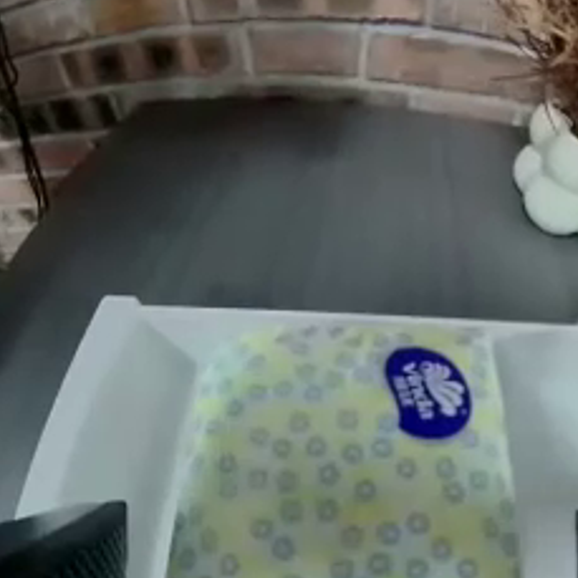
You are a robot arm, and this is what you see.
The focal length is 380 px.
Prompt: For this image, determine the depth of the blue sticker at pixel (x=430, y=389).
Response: 10.2 cm.

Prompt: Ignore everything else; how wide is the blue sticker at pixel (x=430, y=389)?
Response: 2.0 cm.

